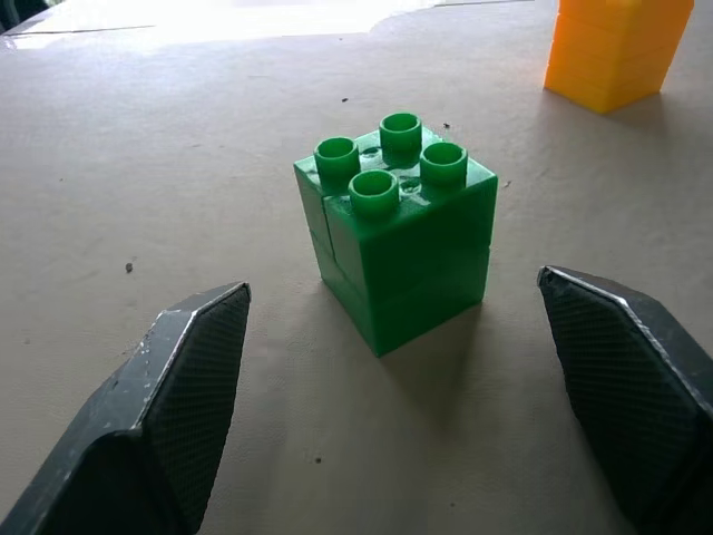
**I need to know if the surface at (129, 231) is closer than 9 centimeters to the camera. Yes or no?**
No

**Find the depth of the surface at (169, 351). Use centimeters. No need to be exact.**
7 centimeters

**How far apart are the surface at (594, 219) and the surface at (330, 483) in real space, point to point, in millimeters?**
105 millimeters

